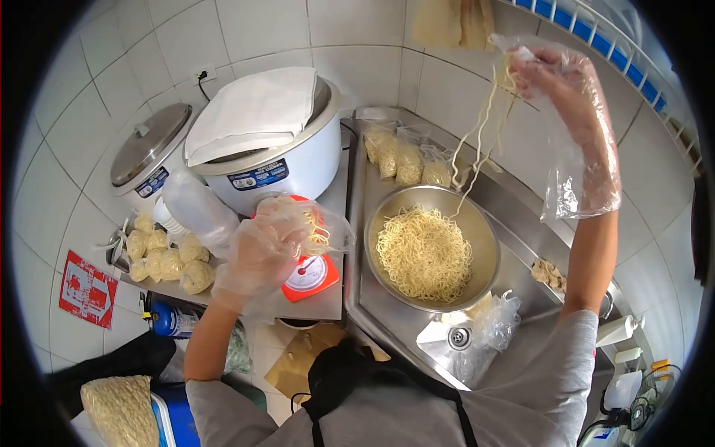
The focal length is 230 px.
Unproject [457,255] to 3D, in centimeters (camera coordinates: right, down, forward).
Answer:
(26.9, 7.4, 59.8)

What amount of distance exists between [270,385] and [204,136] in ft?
4.469

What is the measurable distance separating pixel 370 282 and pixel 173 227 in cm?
62.3

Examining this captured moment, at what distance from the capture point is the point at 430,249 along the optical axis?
0.605m

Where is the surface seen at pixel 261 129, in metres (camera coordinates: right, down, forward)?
(-0.192, -0.193, 0.381)

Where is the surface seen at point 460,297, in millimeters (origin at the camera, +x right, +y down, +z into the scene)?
(255, 177, 536)

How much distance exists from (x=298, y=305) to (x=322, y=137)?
1.601 feet

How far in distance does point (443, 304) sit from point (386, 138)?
0.566 metres

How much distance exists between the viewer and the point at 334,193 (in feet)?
2.472

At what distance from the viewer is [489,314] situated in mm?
738

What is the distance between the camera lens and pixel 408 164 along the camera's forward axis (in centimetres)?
71.7

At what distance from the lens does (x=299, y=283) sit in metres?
0.505

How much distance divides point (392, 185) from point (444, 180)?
18.9 centimetres

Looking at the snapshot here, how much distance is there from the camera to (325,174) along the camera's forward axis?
638mm

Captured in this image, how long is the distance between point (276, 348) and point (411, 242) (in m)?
1.160

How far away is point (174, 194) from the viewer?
29.4 cm

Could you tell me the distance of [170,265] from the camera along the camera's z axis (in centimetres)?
49.4

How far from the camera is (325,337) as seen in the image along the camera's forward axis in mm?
1265
